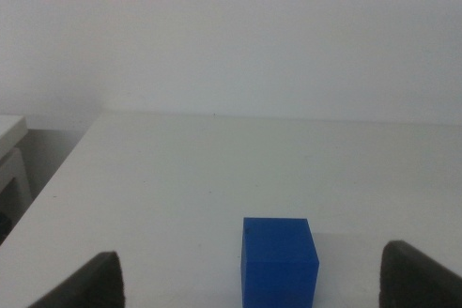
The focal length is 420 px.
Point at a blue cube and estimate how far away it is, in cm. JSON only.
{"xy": [280, 258], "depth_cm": 28.8}
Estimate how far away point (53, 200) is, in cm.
43.9
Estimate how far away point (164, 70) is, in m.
0.613
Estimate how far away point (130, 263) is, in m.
0.359
